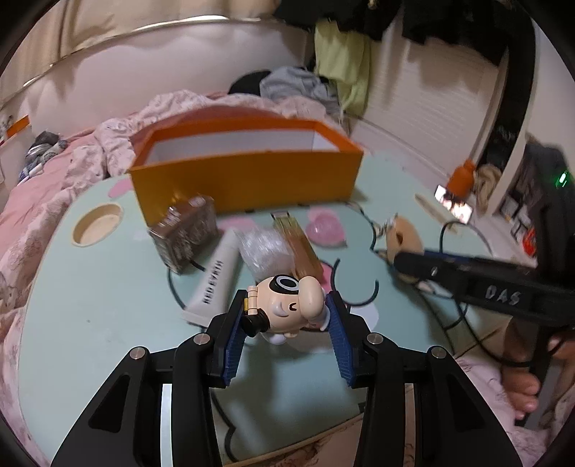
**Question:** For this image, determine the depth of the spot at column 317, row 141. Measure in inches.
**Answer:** Maybe 12.2 in.

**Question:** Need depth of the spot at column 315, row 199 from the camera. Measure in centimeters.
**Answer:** Approximately 24.5 cm.

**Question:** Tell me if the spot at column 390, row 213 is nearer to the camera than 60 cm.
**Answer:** yes

